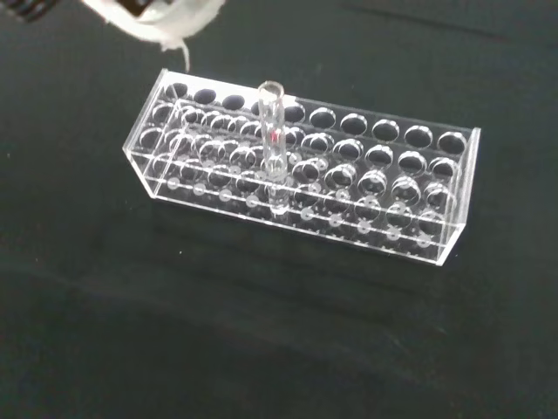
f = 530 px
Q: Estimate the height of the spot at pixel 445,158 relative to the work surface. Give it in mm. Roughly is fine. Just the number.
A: 54
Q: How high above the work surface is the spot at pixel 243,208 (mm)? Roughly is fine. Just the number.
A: 0
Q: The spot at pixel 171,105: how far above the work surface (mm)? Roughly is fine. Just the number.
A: 56
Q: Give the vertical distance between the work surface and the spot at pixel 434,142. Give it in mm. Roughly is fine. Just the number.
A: 57
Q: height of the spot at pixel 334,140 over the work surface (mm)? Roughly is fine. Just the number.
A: 48
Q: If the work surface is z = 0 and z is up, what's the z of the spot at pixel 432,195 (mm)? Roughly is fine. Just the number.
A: 37
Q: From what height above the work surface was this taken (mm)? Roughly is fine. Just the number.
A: 394
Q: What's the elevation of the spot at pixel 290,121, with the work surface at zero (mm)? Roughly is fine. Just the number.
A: 53
